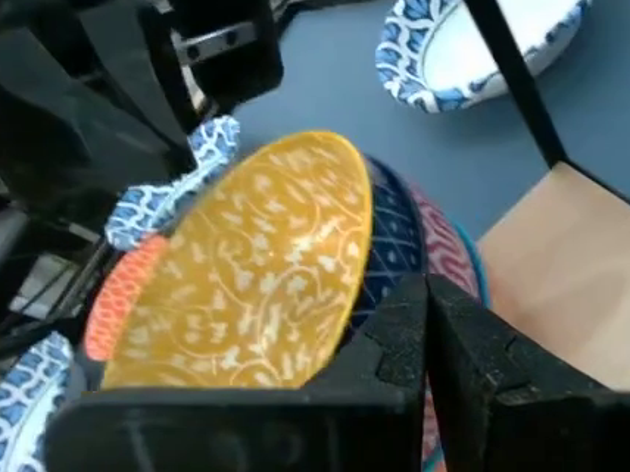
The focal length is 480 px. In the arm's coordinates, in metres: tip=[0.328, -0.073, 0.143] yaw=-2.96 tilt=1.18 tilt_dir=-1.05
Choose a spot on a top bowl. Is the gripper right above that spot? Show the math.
Top bowl: at (436, 66)
Going straight down, the gripper lands at: (628, 431)
Offset right in the picture ≈ -0.054 m
Offset up in the picture ≈ 0.283 m
Picture right, in the arm's axes = (cos(yaw), sin(yaw)) = (cos(-2.96), sin(-2.96)) = (-0.984, -0.181)
Picture up, in the arm's axes = (-sin(yaw), cos(yaw)) = (0.181, -0.984)
Move = offset right · picture right + offset up · picture up = -0.054 · (-0.984, -0.181) + 0.283 · (0.181, -0.984) = (0.104, -0.269) m
New position = tip + move = (0.328, -0.073) + (0.104, -0.269) = (0.432, -0.342) m
Length of the move = √(0.104² + (-0.269)²) = 0.288 m
Lined up (within 0.02 m)? 0.288 ≥ 0.02, so no
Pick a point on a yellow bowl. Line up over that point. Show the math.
Yellow bowl: at (243, 309)
Going straight down, the gripper lands at: (628, 431)
Offset right in the picture ≈ -0.095 m
Offset up in the picture ≈ 0.035 m
Picture right, in the arm's axes = (cos(yaw), sin(yaw)) = (cos(-2.96), sin(-2.96)) = (-0.984, -0.181)
Picture up, in the arm's axes = (-sin(yaw), cos(yaw)) = (0.181, -0.984)
Move = offset right · picture right + offset up · picture up = -0.095 · (-0.984, -0.181) + 0.035 · (0.181, -0.984) = (0.100, -0.017) m
New position = tip + move = (0.328, -0.073) + (0.100, -0.017) = (0.428, -0.090) m
Length of the move = √(0.100² + (-0.017)²) = 0.101 m
Lined up already (within 0.02 m)? 0.101 ≥ 0.02, so no
